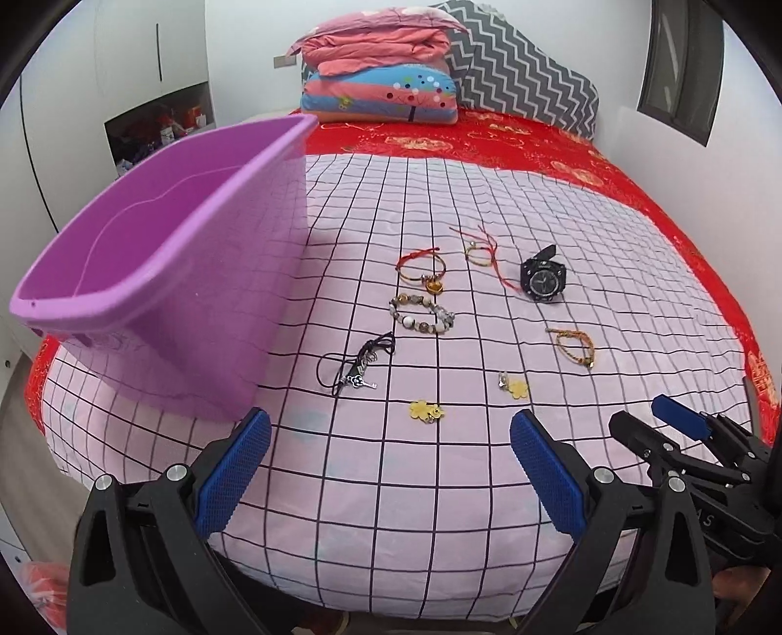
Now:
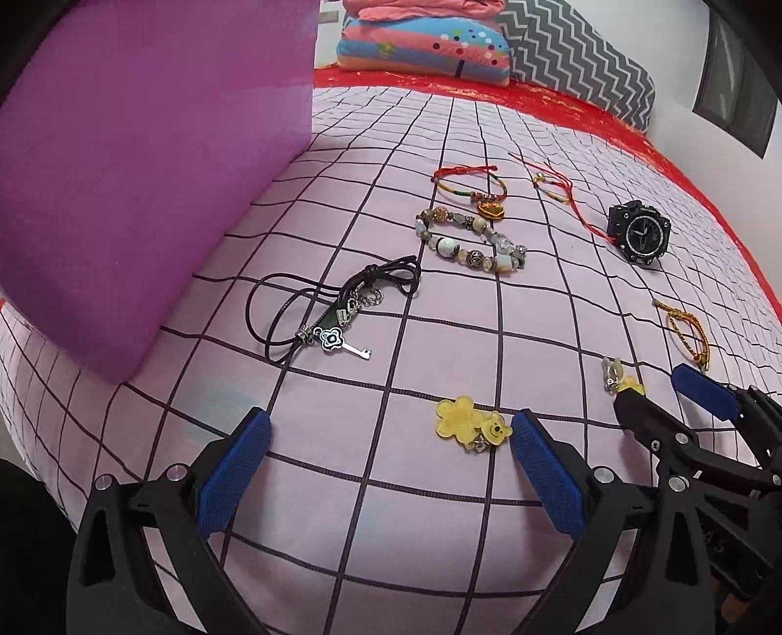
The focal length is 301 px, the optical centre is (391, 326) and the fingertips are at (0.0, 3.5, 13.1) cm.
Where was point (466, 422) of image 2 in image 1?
[423, 410]
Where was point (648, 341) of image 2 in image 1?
[537, 356]
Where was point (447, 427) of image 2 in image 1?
[415, 413]
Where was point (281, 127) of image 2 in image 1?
[288, 231]
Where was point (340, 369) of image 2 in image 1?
[363, 394]
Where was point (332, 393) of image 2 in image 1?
[361, 405]
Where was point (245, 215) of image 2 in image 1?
[285, 308]
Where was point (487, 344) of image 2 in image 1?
[431, 373]
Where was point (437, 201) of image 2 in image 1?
[400, 287]
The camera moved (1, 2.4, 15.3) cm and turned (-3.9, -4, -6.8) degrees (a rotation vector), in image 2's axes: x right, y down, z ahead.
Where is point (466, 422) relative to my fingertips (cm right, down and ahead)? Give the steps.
Match in image 1: (423, 410)
Lens distortion: too large to triangulate
Depth ≈ 11.4 cm
Right of the camera ≈ 3.0 cm
Down from the camera ≈ 3.9 cm
Offset = (right, down, depth) − fingertips = (3.0, 3.9, 11.4) − (0.0, 3.5, 13.1) = (3.0, 0.4, -1.7) cm
Between the fingers? maybe
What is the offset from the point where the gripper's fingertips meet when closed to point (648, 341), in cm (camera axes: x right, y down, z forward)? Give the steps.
Match in image 1: (537, 356)
Lens distortion: too large to triangulate
Depth ≈ 14.4 cm
Right of the camera ≈ 17.0 cm
Down from the camera ≈ 1.0 cm
Offset = (right, down, depth) − fingertips = (17.0, 1.0, 14.4) − (0.0, 3.5, 13.1) = (17.0, -2.5, 1.3) cm
Between the fingers? no
